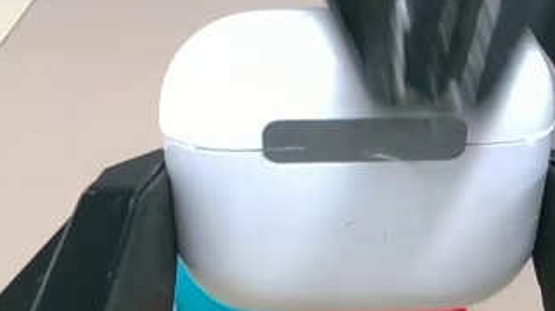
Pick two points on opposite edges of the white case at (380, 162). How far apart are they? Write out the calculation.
True span ≈ 4.8 cm
Endpoints: (166, 162), (547, 162)
Span in pixels = 547 − 166 = 381 px
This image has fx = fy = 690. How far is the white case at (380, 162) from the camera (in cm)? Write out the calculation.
Depth = focal length × true span ÷ span in pixels = 690 × 4.8 ÷ 381 = 8.7 cm
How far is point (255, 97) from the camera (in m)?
0.08
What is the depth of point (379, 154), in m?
0.08
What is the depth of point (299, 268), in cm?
8.9
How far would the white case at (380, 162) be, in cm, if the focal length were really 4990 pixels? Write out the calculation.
Depth = focal length × true span ÷ span in pixels = 4990 × 4.8 ÷ 381 = 62.9 cm
